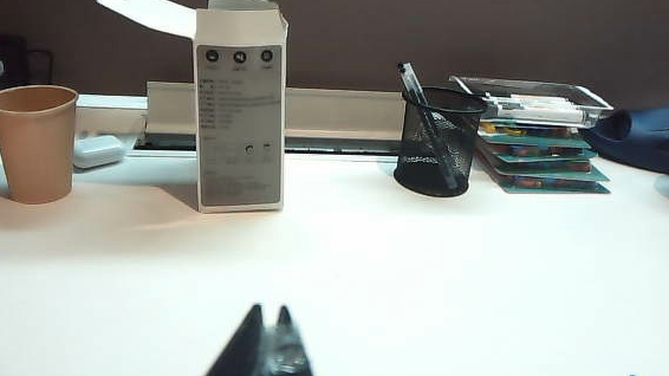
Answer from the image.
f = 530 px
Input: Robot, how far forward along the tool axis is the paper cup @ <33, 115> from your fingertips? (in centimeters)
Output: Roughly 33.3 centimeters
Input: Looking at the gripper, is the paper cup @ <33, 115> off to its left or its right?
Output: Left
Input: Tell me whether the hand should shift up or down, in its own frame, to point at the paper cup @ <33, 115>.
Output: Down
